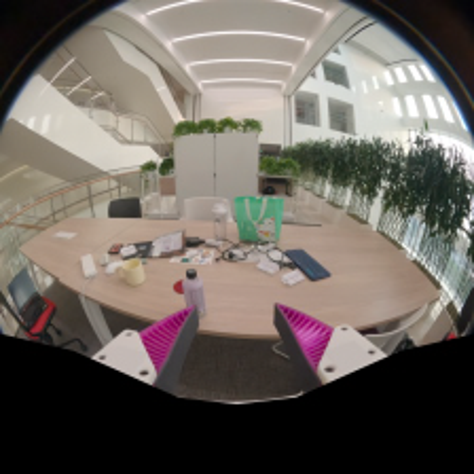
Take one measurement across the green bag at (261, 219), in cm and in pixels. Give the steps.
Physical size ~ 24.9 cm
Opposite edges: (238, 219), (280, 219)
Apparent size = 280 - 238 = 42 px
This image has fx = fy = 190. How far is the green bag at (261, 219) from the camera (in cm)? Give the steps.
Distance from the camera = focal length * physical size / apparent size = 190 * 24.9 / 42 = 112.6 cm
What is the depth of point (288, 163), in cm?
323.5
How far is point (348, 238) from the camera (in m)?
1.214
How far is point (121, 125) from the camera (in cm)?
398.1
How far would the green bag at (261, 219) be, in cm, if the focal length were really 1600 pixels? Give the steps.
Distance from the camera = focal length * physical size / apparent size = 1600 * 24.9 / 42 = 948.6 cm
